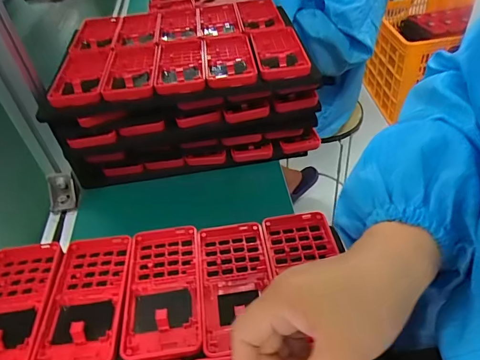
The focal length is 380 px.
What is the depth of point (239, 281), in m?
0.32
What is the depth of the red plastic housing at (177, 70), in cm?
49.3
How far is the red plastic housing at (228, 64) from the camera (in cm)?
49.5
